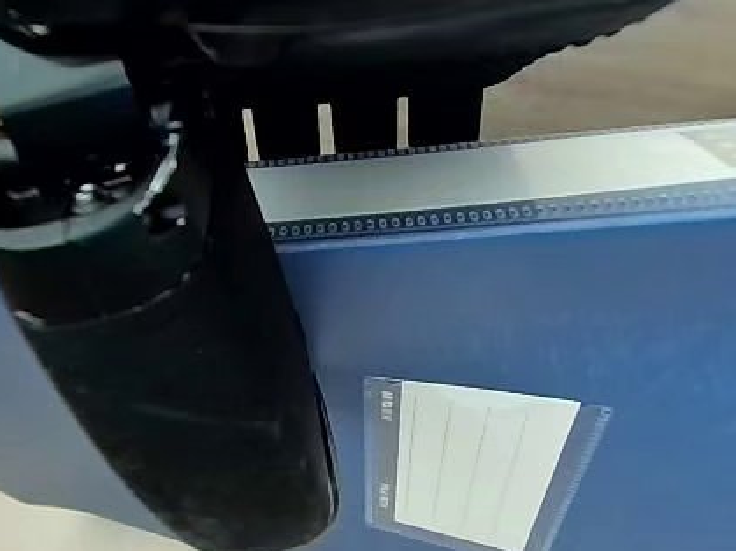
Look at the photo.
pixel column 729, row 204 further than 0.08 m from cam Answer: yes
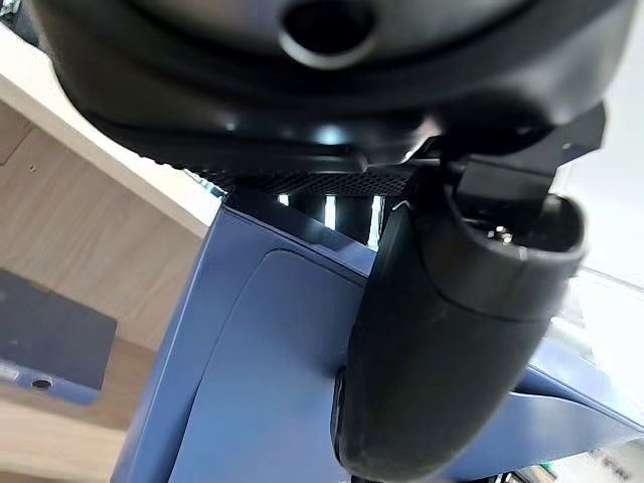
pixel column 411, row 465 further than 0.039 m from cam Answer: yes
